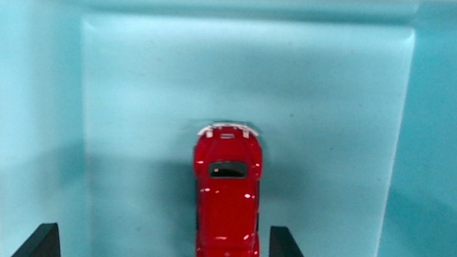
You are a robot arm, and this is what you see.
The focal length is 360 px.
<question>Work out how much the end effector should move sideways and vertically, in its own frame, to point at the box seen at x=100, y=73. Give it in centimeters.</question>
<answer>The in-plane displacement from the gripper axis to the box seen at x=100, y=73 amounts to 5.2 centimeters left and 7.1 centimeters up.</answer>
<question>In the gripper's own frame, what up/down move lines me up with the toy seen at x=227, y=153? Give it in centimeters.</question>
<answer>For the arm to point straight at the toy seen at x=227, y=153, its up/down shift in the gripper's frame is 2.2 centimeters up.</answer>
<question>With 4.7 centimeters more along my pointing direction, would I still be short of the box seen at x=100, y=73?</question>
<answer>yes</answer>
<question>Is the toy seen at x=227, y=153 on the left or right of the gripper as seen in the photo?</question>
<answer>To grasp the toy seen at x=227, y=153, the jaws have to slide right.</answer>
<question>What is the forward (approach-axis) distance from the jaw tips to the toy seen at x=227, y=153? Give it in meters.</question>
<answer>In the gripper's forward direction, the gap from the tips to the toy seen at x=227, y=153 measures 0.064 meters.</answer>
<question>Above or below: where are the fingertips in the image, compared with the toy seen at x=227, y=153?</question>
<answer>In the image, the fingertips are below the toy seen at x=227, y=153.</answer>
